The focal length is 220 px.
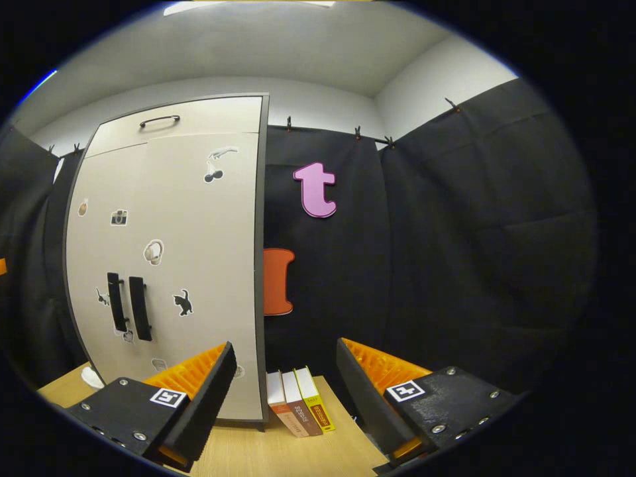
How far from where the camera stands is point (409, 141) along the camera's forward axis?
1124mm

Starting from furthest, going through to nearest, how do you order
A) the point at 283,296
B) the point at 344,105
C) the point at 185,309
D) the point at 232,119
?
the point at 344,105
the point at 283,296
the point at 232,119
the point at 185,309

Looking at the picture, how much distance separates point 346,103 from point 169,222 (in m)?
2.308

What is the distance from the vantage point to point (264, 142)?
424mm

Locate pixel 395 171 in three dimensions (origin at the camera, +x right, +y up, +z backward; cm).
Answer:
(50.1, 47.0, -122.8)

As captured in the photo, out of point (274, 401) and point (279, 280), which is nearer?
point (274, 401)

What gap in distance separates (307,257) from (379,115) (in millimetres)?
2115

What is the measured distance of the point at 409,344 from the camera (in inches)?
33.59

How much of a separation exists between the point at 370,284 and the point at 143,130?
1.118 meters

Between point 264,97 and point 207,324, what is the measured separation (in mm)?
643

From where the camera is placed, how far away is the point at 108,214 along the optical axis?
0.979ft

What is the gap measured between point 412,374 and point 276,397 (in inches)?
18.86

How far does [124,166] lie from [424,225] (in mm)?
1183

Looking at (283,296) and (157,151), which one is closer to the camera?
(157,151)

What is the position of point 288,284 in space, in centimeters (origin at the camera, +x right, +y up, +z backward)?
(-12.6, -23.0, -90.9)

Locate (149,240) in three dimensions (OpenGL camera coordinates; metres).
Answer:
(-0.331, -0.001, -0.326)

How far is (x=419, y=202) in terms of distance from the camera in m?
1.027

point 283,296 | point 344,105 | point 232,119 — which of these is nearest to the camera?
point 232,119

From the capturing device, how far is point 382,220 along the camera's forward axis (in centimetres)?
110.1

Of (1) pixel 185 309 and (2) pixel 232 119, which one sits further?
(2) pixel 232 119

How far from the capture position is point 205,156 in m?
0.379

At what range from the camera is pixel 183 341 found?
0.319 meters

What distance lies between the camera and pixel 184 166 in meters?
0.363
